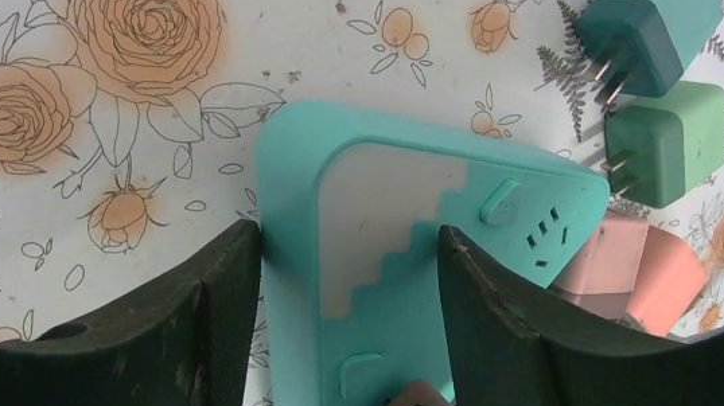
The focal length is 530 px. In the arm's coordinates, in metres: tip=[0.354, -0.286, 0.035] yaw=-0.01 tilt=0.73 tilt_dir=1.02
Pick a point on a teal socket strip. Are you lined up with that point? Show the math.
Teal socket strip: pixel (386, 187)
Where the gripper would land if lowered vertically: (345, 234)
Offset right in the picture ≈ 0.005 m
Offset up in the picture ≈ 0.018 m
Picture right, in the arm's axes = (cos(yaw), sin(yaw)) = (cos(-0.01), sin(-0.01)) = (1.000, -0.010)
Picture up, in the arm's axes = (-sin(yaw), cos(yaw)) = (0.010, 1.000)
Move = offset right × picture right + offset up × picture up = 0.005 × (1.000, -0.010) + 0.018 × (0.010, 1.000) = (0.005, 0.018) m
Goal = tip + move = (0.354, -0.286) + (0.005, 0.018) = (0.359, -0.268) m
Length of the move = √(0.005² + 0.018²) = 0.019 m
Lined up (within 0.02 m)? 0.019 < 0.02, so yes
